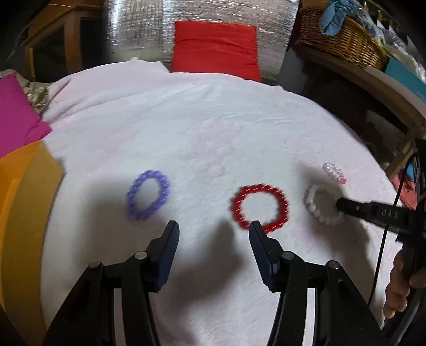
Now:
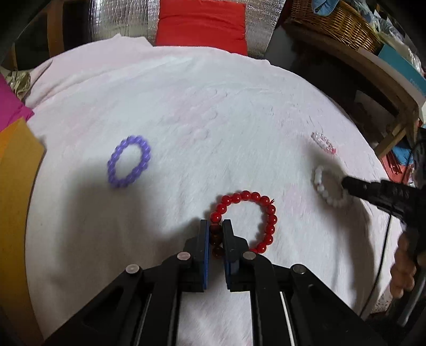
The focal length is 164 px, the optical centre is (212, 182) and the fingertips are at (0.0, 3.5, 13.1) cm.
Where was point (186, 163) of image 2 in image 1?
[203, 200]
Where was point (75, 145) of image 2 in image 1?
[95, 172]
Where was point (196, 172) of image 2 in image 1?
[212, 209]
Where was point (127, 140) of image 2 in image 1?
[146, 174]
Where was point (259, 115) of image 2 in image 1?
[273, 148]
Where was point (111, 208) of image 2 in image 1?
[131, 238]
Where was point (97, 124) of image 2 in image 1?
[117, 153]
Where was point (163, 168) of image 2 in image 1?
[181, 203]
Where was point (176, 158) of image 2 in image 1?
[194, 194]
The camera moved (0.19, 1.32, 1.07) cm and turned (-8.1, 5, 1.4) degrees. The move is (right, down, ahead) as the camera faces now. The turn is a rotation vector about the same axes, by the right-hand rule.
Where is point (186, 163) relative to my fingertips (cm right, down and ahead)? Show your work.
In image 1: (203, 200)
Lens distortion: small
Corrected for the turn = (203, 200) rotated by (8.1, -5, -1.4) degrees = (189, 177)
Shift in y = 177 - 163 = 14 px
Pixels from centre = 177 - 182 = -5 px
Depth = (focal length · move down - pixels from centre · move ahead) / shift = (164 · 1.32 - (-5) · 1.07) / 14 = (216.48 - (-5.35)) / 14 = 221.83 / 14 = 15.8 cm
Right of the camera = (x - centre x) · depth / focal length = (186 - 212) · 15.8 / 164 = -2.5 cm
Down from the camera = (y - centre y) · depth / focal length = (163 - 182) · 15.8 / 164 = -1.8 cm
From the fingertips = (right, down, depth) - fingertips = (-2.5, -1.8, 15.8) - (0.0, 3.5, 13.1) = (-2.5, -5.3, 2.7) cm
If I closed now, would that point be between the fingertips? no
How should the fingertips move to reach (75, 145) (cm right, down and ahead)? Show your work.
In image 1: (95, 172)
Lens distortion: too large to triangulate
Depth ≈ 14.7 cm
Right of the camera ≈ -17.2 cm
Down from the camera ≈ -4.7 cm
From the fingertips = (right, down, depth) - fingertips = (-17.2, -4.7, 14.7) - (0.0, 3.5, 13.1) = (-17.2, -8.2, 1.6) cm
If I closed now, would that point be between the fingertips? no
